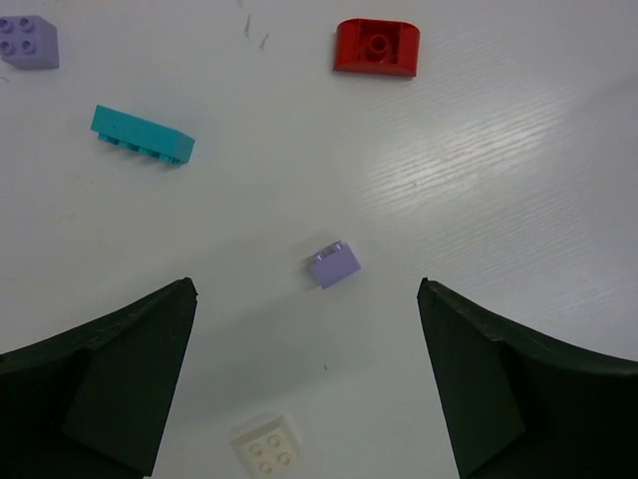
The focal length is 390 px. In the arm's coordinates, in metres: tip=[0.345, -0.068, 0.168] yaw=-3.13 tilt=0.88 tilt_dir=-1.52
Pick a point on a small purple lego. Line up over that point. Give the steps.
Small purple lego: at (335, 261)
Spot straight below the gripper: (322, 267)
Error right in the picture ≈ 0.010 m
Error up in the picture ≈ 0.004 m
Picture right, in the arm's axes = (cos(yaw), sin(yaw)) = (cos(-3.13), sin(-3.13)) = (-1.000, -0.012)
Picture up, in the arm's axes = (-sin(yaw), cos(yaw)) = (0.012, -1.000)
Move = error right × picture right + error up × picture up = 0.010 × (-1.000, -0.012) + 0.004 × (0.012, -1.000) = (-0.010, -0.004) m
Goal = tip + move = (0.345, -0.068) + (-0.010, -0.004) = (0.335, -0.072) m
Length of the move = √((-0.010)² + (-0.004)²) = 0.011 m
Lined up before moving (within 0.02 m)? 0.011 < 0.02, so yes
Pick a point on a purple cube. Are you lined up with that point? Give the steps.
Purple cube: at (27, 37)
Spot straight below the gripper: (322, 267)
Error right in the picture ≈ -0.218 m
Error up in the picture ≈ 0.172 m
Picture right, in the arm's axes = (cos(yaw), sin(yaw)) = (cos(-3.13), sin(-3.13)) = (-1.000, -0.012)
Picture up, in the arm's axes = (-sin(yaw), cos(yaw)) = (0.012, -1.000)
Move = error right × picture right + error up × picture up = -0.218 × (-1.000, -0.012) + 0.172 × (0.012, -1.000) = (0.220, -0.169) m
Goal = tip + move = (0.345, -0.068) + (0.220, -0.169) = (0.565, -0.237) m
Length of the move = √(0.220² + (-0.169)²) = 0.277 m
Lined up (within 0.02 m)? 0.277 ≥ 0.02, so no
